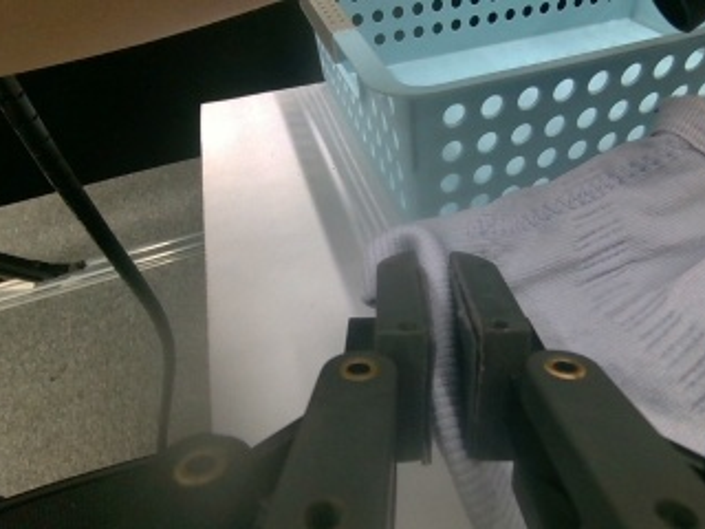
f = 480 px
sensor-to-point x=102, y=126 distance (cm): 126.2
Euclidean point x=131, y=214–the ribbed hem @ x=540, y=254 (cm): 143.8
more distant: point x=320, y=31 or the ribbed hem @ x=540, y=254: point x=320, y=31
